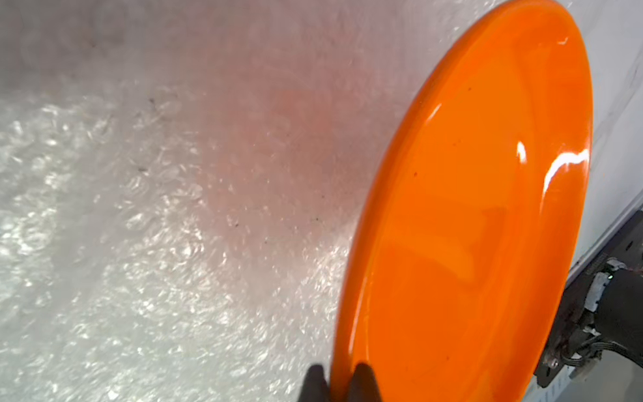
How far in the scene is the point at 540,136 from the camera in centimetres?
15.0

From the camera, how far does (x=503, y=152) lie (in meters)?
0.145

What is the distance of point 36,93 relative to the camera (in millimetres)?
133

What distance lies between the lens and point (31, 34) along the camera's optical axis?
12.7cm

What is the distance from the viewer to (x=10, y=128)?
0.436 ft

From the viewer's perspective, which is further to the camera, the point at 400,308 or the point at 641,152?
the point at 641,152

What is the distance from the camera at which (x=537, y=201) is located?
0.535 feet

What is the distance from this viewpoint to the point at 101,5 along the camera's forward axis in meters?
0.133

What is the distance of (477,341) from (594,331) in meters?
0.322

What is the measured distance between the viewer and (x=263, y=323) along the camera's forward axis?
207mm

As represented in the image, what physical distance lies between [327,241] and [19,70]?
134 millimetres

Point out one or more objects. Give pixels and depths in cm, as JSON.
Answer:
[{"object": "orange plate", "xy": [471, 230], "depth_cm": 14.9}]

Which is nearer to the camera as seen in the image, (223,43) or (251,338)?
(223,43)

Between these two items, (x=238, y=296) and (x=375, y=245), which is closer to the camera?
(x=375, y=245)

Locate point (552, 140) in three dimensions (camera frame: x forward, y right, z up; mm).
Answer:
(153, 84, 21)

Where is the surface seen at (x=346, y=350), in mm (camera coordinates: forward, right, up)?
(92, 5, -27)

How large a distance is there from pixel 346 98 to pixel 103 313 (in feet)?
0.398
